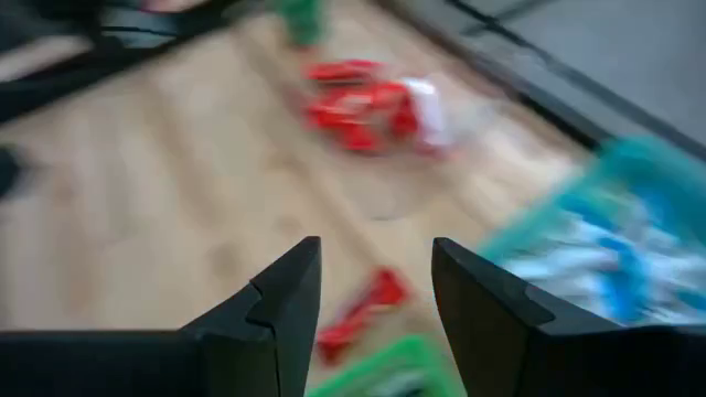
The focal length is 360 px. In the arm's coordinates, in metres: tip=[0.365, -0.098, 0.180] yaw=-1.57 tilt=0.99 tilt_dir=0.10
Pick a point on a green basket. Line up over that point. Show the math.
Green basket: at (410, 354)
Going straight down, the gripper lands at: (402, 355)
Offset right in the picture ≈ 0.005 m
Offset up in the picture ≈ 0.001 m
Picture right, in the arm's axes = (cos(yaw), sin(yaw)) = (cos(-1.57), sin(-1.57)) = (0.001, -1.000)
Picture up, in the arm's axes = (-sin(yaw), cos(yaw)) = (1.000, 0.001)
Move = offset right × picture right + offset up × picture up = 0.005 × (0.001, -1.000) + 0.001 × (1.000, 0.001) = (0.001, -0.005) m
New position = tip + move = (0.365, -0.098) + (0.001, -0.005) = (0.366, -0.103) m
Distance to move = √(0.001² + (-0.005)²) = 0.005 m
Lined up to begin with (within 0.02 m)? 0.005 < 0.02, so yes
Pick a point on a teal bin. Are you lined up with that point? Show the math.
Teal bin: at (638, 160)
Going straight down, the gripper lands at: (402, 355)
Offset right in the picture ≈ 0.188 m
Offset up in the picture ≈ 0.133 m
Picture right, in the arm's axes = (cos(yaw), sin(yaw)) = (cos(-1.57), sin(-1.57)) = (0.001, -1.000)
Picture up, in the arm's axes = (-sin(yaw), cos(yaw)) = (1.000, 0.001)
Move = offset right × picture right + offset up × picture up = 0.188 × (0.001, -1.000) + 0.133 × (1.000, 0.001) = (0.133, -0.188) m
New position = tip + move = (0.365, -0.098) + (0.133, -0.188) = (0.498, -0.286) m
Distance to move = √(0.133² + (-0.188)²) = 0.230 m
Lined up (within 0.02 m)? 0.230 ≥ 0.02, so no
